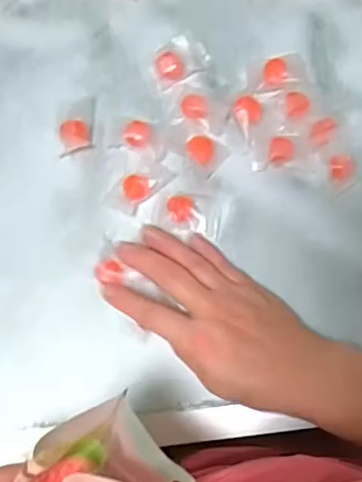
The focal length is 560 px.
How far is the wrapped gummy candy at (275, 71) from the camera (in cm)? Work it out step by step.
Endpoints: (249, 81), (306, 71)
Physical span ≈ 4.7 cm
Apparent span = √((306 − 249)² + (81 − 71)²) = 58 px
Distance = focal length × physical span ÷ apparent span = 560 × 4.7 ÷ 58 = 45.4 cm
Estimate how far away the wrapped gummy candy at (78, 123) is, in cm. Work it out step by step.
Endpoints: (76, 101), (74, 154)
Physical span ≈ 4.2 cm
Apparent span = √((76 − 74)² + (154 − 101)²) = 53 px
Distance = focal length × physical span ÷ apparent span = 560 × 4.2 ÷ 53 = 44.4 cm
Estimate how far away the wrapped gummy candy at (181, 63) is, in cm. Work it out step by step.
Endpoints: (152, 63), (210, 63)
Physical span ≈ 4.8 cm
Apparent span = 210 − 152 = 58 px
Distance = focal length × physical span ÷ apparent span = 560 × 4.8 ÷ 58 = 46.3 cm
